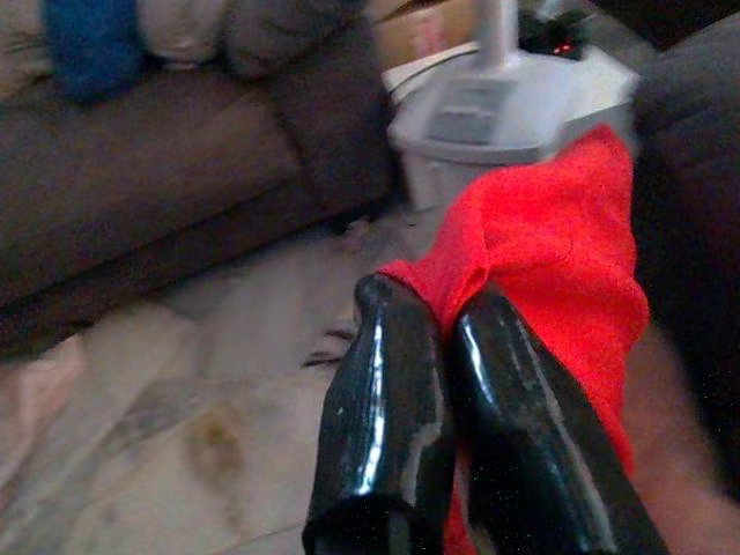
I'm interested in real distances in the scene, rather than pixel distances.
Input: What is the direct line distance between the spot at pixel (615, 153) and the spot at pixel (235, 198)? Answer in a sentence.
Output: In the real scene, the spot at pixel (615, 153) and the spot at pixel (235, 198) are separated by 845 mm, point to point.
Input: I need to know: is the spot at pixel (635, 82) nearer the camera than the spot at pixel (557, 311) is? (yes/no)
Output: no
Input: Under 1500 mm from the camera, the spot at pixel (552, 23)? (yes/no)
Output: yes
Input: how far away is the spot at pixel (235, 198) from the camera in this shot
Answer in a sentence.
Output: The distance from the camera to the spot at pixel (235, 198) is 913 mm.
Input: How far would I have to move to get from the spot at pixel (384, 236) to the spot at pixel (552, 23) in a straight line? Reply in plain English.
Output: Straight-line distance, the spot at pixel (384, 236) to the spot at pixel (552, 23): 525 mm.
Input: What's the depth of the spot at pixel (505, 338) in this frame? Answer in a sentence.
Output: In this image, the depth of the spot at pixel (505, 338) is roughly 66 mm.
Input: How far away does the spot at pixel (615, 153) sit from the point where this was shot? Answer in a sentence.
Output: In camera coordinates, the spot at pixel (615, 153) has a depth of 150 mm.
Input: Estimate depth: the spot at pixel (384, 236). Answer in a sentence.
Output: The camera is separated from the spot at pixel (384, 236) by 1080 mm.
